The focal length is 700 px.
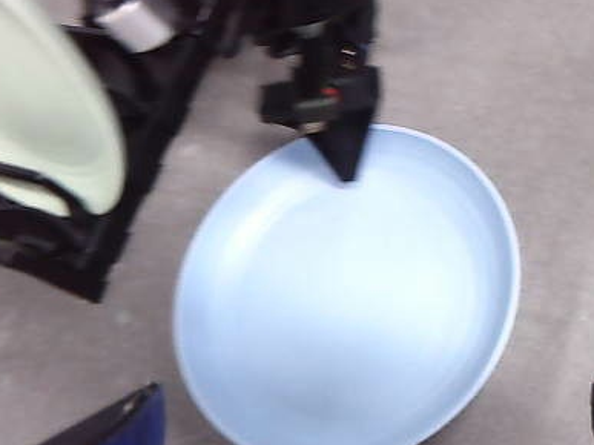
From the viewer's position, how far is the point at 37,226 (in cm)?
49.2

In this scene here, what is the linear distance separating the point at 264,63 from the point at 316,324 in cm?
20.1

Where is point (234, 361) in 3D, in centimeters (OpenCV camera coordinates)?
(-3.7, 8.1, 41.1)

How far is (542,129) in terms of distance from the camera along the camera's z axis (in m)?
0.39

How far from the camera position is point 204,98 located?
1.683 feet

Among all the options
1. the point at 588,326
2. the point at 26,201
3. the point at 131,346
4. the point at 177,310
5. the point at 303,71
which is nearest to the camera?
the point at 588,326

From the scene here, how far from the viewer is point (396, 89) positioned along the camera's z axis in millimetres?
447

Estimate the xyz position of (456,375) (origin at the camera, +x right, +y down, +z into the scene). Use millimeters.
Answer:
(83, 80, 355)

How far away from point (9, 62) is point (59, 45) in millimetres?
73

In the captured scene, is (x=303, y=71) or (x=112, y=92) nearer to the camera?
(x=303, y=71)

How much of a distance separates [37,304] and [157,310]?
0.10 meters

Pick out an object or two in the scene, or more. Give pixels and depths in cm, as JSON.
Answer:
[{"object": "pale plate", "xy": [0, 68], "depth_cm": 45.3}]

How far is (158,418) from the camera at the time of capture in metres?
0.13

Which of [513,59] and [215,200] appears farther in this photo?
[215,200]

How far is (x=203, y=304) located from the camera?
42.5 centimetres

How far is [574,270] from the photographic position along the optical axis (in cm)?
35.5

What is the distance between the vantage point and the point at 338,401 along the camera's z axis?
379mm

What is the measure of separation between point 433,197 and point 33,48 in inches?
9.43
